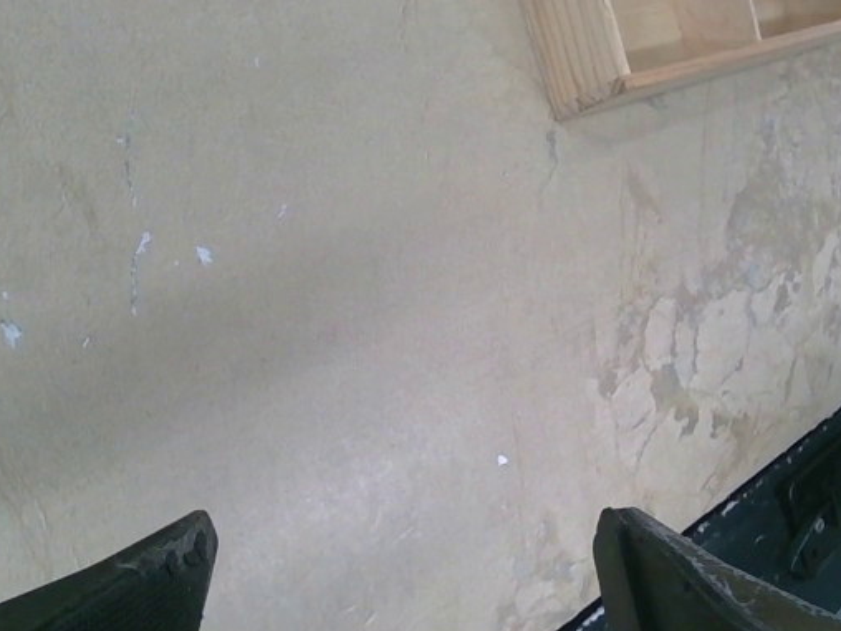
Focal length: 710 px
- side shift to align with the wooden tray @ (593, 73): Right: 7.3 cm
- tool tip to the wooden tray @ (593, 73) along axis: 25.8 cm
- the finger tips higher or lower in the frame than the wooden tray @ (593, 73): Lower
